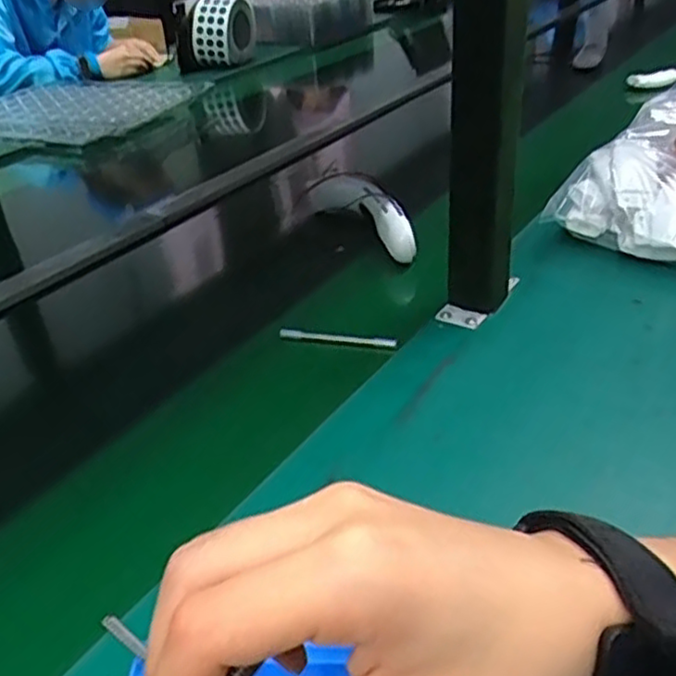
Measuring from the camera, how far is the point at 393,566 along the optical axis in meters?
0.157

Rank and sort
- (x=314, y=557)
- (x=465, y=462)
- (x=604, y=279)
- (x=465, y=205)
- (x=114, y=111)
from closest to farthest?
(x=314, y=557) < (x=465, y=462) < (x=465, y=205) < (x=604, y=279) < (x=114, y=111)

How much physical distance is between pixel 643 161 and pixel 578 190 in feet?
0.218

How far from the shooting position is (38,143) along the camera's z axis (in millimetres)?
1190

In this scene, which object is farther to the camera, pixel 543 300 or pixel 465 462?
pixel 543 300

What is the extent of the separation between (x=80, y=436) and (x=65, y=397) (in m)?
0.076

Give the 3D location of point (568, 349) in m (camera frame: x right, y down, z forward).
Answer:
(0.189, 0.010, 0.565)

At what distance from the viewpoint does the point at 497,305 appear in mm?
641

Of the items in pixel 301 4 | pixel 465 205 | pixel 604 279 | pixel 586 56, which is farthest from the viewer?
pixel 301 4

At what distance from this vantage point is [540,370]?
0.546 meters

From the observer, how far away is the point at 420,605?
0.157m

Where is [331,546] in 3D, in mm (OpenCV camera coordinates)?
(-2, 48, 157)

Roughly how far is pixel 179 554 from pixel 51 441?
1.171 meters

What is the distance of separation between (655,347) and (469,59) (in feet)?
0.898

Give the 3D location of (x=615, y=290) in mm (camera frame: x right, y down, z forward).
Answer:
(259, -44, 643)

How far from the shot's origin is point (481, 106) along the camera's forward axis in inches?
20.20

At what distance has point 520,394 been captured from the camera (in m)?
0.519

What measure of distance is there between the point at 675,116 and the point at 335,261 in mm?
445

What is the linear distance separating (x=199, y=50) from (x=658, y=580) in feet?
5.321

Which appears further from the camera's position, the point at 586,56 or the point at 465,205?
the point at 586,56

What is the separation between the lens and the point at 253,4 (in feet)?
5.816

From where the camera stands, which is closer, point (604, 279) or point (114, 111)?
point (604, 279)

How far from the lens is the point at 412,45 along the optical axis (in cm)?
217.4
